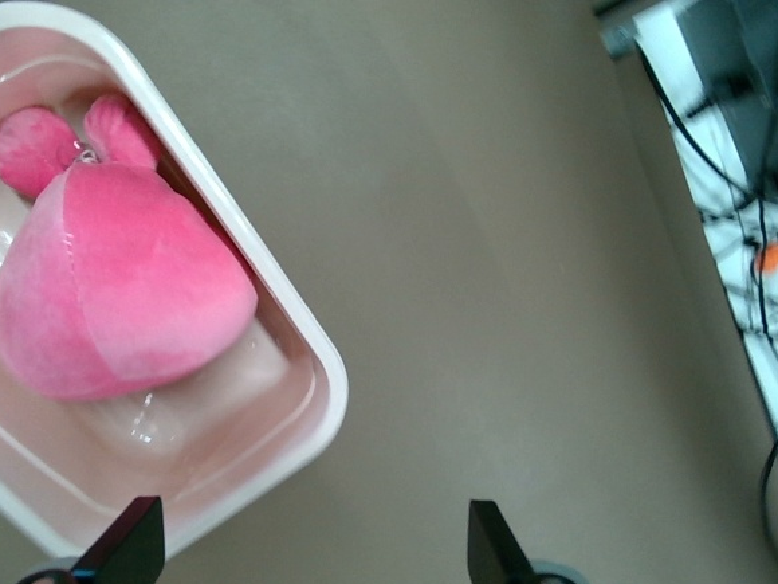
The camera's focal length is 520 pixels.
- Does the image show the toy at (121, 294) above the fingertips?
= yes
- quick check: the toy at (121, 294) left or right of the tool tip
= left
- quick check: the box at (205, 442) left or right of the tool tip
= left
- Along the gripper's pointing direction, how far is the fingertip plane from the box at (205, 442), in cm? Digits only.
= 30.8
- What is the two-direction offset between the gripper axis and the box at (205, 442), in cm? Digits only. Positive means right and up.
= (-12.5, -8.5)
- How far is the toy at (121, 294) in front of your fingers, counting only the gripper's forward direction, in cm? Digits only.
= 16.7
